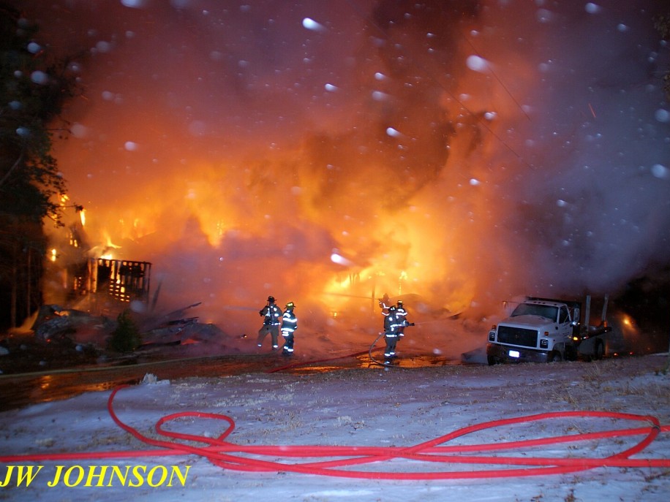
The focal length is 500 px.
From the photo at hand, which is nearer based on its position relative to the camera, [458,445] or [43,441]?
[458,445]

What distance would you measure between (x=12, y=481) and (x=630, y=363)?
10.2m

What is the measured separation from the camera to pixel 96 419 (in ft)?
19.7

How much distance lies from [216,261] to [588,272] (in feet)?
51.3

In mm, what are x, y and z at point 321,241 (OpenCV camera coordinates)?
(-689, -485, 25279)

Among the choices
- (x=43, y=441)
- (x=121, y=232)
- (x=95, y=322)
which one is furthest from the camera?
(x=121, y=232)

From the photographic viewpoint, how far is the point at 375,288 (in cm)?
2916

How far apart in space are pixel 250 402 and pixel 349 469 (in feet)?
10.6

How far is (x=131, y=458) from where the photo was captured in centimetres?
435

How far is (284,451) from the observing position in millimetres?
4116

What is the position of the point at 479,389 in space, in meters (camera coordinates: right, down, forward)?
(2.19, 2.09, 7.53)

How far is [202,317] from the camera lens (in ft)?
62.2

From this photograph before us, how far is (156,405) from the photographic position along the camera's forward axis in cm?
688

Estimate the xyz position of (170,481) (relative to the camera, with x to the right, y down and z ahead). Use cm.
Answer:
(-127, 178, 383)

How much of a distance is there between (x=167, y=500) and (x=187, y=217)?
22.8m

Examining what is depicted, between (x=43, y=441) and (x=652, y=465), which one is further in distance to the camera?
(x=43, y=441)

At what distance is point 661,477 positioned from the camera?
326 centimetres

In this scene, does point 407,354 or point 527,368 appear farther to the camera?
point 407,354

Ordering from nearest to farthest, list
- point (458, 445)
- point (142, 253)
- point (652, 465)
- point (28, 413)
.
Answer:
1. point (652, 465)
2. point (458, 445)
3. point (28, 413)
4. point (142, 253)

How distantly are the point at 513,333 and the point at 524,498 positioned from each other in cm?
1053

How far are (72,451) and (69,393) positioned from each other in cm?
522

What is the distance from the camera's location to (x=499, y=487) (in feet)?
10.8

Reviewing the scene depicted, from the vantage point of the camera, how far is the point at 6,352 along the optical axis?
13.2 m
